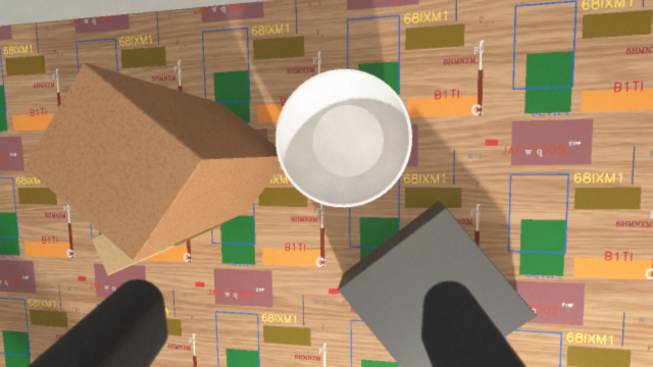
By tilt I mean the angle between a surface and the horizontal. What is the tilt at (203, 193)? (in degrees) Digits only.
90

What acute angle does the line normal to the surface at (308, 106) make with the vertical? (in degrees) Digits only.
62

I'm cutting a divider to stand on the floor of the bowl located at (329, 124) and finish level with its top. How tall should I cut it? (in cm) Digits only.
5

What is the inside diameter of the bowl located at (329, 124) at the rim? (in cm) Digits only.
12

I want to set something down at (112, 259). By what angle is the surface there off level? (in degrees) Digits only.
0

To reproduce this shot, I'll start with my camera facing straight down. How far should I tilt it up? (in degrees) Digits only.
11

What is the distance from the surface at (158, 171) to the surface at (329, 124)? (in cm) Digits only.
20

